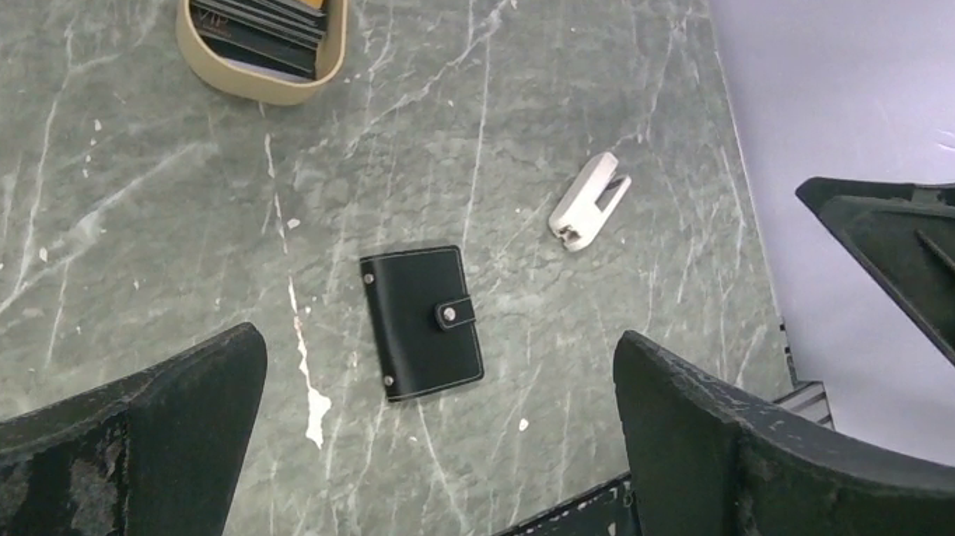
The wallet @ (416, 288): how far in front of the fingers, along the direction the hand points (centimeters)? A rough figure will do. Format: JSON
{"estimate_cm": 19}
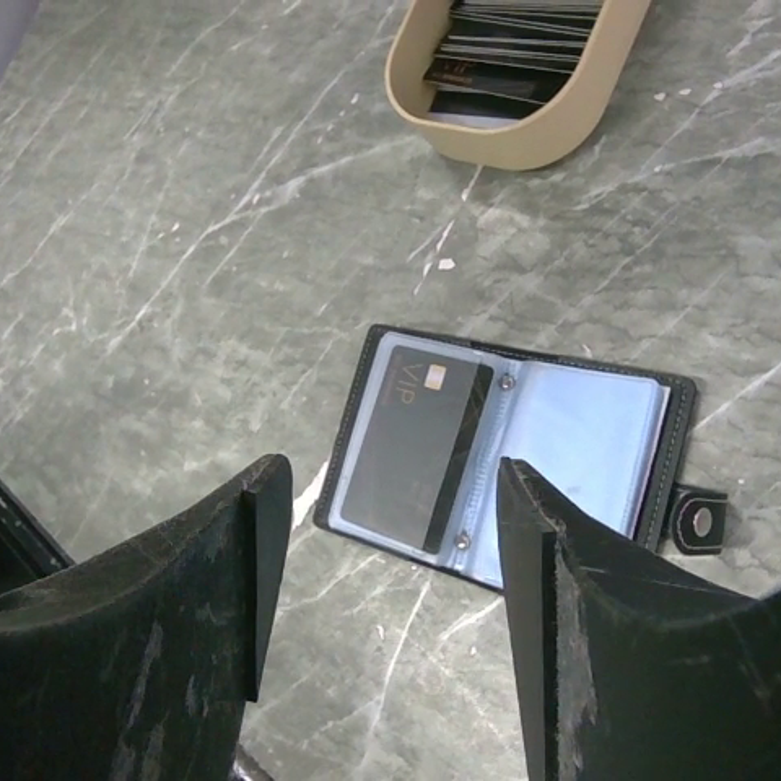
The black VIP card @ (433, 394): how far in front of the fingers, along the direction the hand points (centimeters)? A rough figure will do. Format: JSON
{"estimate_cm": 12}
